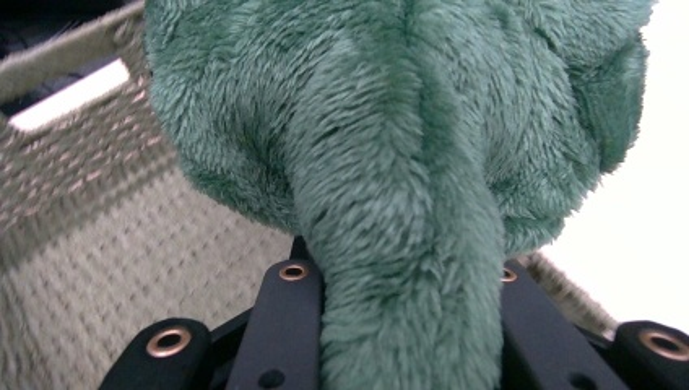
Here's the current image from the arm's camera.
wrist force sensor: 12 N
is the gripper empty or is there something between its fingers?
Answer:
it's not empty, there's something fuzzy between its fingers.
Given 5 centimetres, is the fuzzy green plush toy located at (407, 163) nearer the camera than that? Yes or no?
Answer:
No
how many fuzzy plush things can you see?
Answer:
there's just one.
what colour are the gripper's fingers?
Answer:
black
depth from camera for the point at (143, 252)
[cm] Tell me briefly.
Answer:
27.9 centimetres from the camera.
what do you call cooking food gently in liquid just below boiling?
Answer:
simmering
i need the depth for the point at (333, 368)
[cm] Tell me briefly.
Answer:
Somewhere near 6.0 centimetres.
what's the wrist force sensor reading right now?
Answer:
12 N
